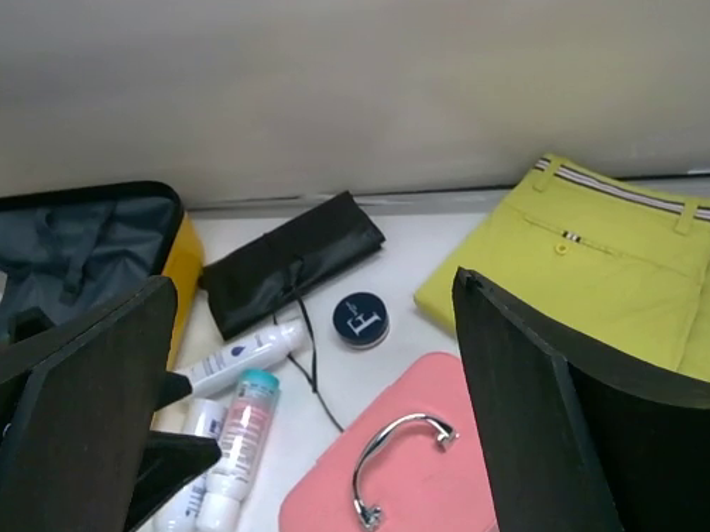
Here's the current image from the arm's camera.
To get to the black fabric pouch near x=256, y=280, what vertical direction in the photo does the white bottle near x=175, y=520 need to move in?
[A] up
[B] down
[A] up
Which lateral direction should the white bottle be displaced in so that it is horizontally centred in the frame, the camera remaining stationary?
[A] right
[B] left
[A] right
